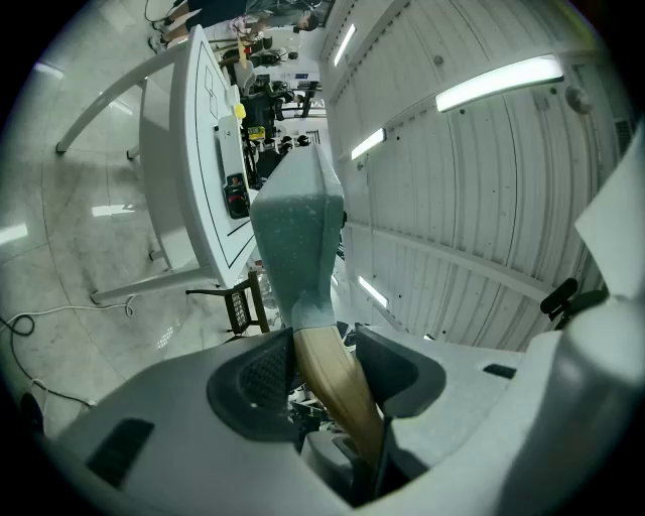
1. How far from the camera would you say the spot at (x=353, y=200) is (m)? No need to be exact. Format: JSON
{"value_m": 4.0}
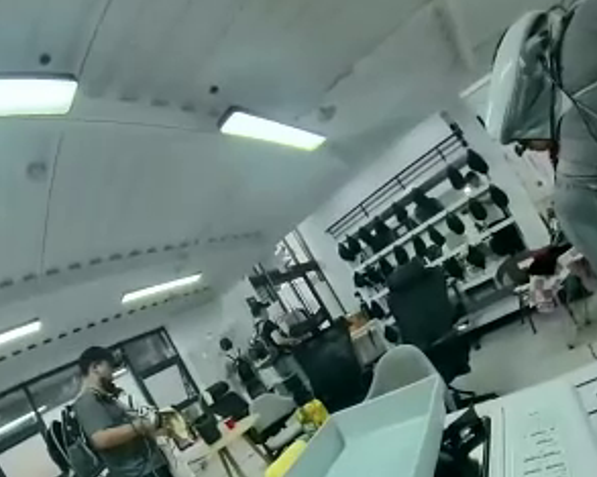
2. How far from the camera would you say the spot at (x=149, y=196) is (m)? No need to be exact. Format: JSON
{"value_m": 2.8}
